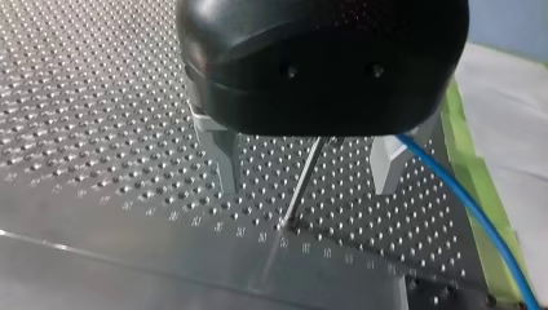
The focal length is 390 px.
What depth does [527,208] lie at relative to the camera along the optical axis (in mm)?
461

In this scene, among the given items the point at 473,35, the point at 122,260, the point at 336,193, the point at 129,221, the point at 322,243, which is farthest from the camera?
the point at 473,35

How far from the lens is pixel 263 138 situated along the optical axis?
0.44m

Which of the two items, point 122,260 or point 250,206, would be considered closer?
point 122,260

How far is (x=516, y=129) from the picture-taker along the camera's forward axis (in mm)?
608

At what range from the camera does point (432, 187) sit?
448 millimetres

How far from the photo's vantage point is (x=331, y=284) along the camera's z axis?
32.9 cm

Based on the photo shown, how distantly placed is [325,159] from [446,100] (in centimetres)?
28.2

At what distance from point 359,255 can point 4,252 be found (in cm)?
28.3

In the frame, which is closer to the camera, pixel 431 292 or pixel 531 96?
pixel 431 292

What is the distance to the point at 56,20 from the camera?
52.4 centimetres

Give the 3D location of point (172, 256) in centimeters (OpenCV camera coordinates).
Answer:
(-8.5, 7.1, 31.5)

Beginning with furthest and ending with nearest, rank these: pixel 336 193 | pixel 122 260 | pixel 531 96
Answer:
pixel 531 96 > pixel 336 193 > pixel 122 260

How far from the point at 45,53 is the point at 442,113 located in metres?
0.53

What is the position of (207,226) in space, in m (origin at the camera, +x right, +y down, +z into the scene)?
(-0.062, 0.052, 0.342)

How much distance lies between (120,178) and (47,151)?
0.07 meters

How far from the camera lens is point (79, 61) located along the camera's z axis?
0.47 meters

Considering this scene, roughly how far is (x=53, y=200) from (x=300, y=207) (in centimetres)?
21.5

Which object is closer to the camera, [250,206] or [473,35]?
[250,206]

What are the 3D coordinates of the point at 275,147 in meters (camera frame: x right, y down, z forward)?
(-0.003, -0.022, 0.437)

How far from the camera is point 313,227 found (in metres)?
0.37

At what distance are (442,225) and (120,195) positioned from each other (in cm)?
31.7

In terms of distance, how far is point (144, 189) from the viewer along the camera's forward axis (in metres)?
0.35
